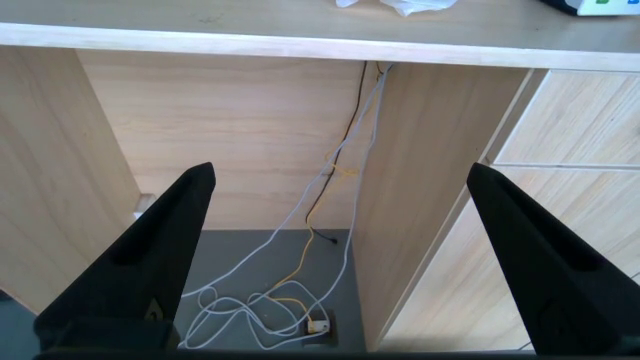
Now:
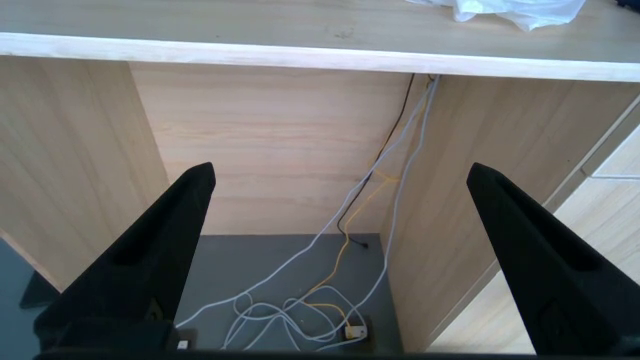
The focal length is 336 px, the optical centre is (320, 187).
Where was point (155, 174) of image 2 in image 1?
[114, 169]
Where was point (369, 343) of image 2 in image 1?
[331, 337]
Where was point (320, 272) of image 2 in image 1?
[287, 267]
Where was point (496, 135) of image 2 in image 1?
[429, 126]
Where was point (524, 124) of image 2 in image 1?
[448, 114]
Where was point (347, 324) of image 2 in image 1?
[309, 318]
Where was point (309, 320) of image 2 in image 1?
[272, 314]
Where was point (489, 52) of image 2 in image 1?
[343, 33]
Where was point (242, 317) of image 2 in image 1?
[205, 311]
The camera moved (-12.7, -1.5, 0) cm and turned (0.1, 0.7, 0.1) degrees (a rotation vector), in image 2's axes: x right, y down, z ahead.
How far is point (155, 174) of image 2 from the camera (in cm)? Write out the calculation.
Match in image 1: (114, 169)
Lens distortion: small
Without the rotation = (114, 169) rotated by (-0.1, -0.7, -0.1) degrees = (108, 170)
Parallax in x = 108 - 155 = -47 px
Pixels from centre = 108 - 320 = -212 px
Depth = (focal length · move right - pixels from centre · move ahead) / parallax = (336 · (-12.7) - (-212) · 0) / (-47) = (-4267.2 - 0) / (-47) = -4267.2 / (-47) = 90.8 cm
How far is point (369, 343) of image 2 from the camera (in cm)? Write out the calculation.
Match in image 1: (331, 337)
Lens distortion: small
Without the rotation = (331, 337) rotated by (-0.1, -0.7, -0.1) degrees = (327, 338)
Parallax in x = 327 - 369 = -42 px
Pixels from centre = 327 - 320 = 7 px
Depth = (focal length · move right - pixels from centre · move ahead) / parallax = (336 · (-12.7) - 7 · 0) / (-42) = (-4267.2 - 0) / (-42) = -4267.2 / (-42) = 101.6 cm
